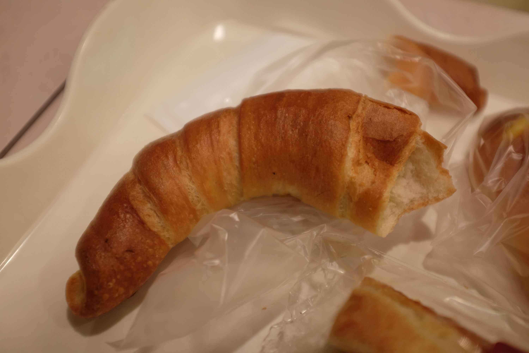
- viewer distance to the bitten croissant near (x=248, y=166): 150 millimeters
